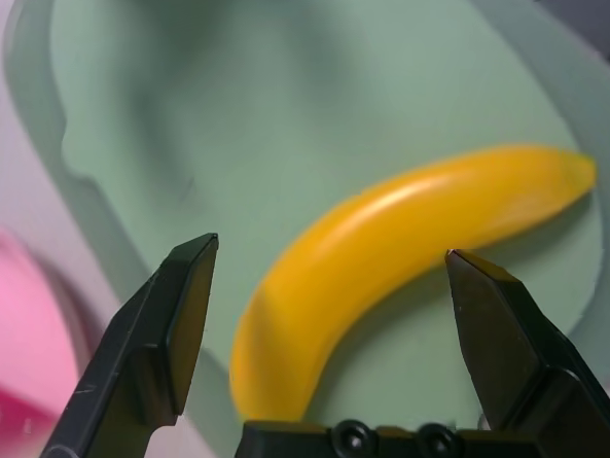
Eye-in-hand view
nearest pick (the spot at pixel (185,223), the spot at pixel (190,294)) ... the spot at pixel (190,294)
deeper object, the spot at pixel (469,407) vs the spot at pixel (37,154) ... the spot at pixel (37,154)
dist the spot at pixel (469,407) to the spot at pixel (167,418) ... 121mm
the spot at pixel (167,418) observed depth ... 90mm
camera depth of the spot at pixel (21,83) ... 238mm
the spot at pixel (112,256) distance from viewpoint ... 206mm
3D dist the spot at pixel (37,154) to the spot at pixel (112,256) ... 81mm
